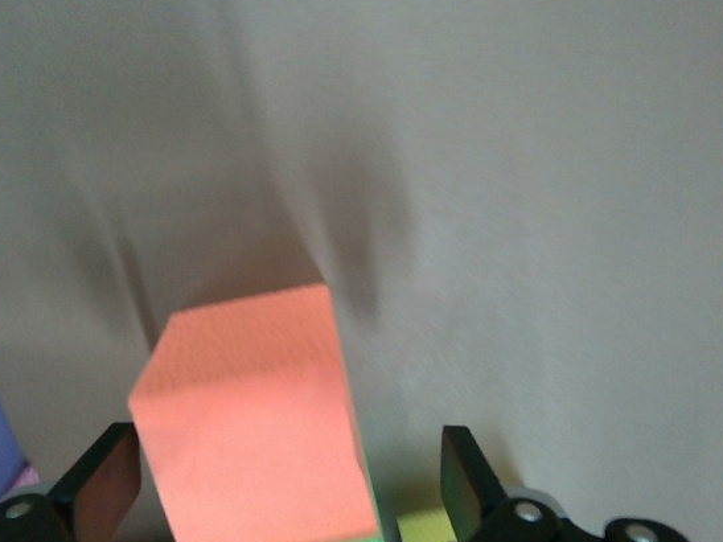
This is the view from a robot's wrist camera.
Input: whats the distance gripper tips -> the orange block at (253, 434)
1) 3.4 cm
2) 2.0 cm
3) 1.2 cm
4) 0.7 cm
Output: 1)
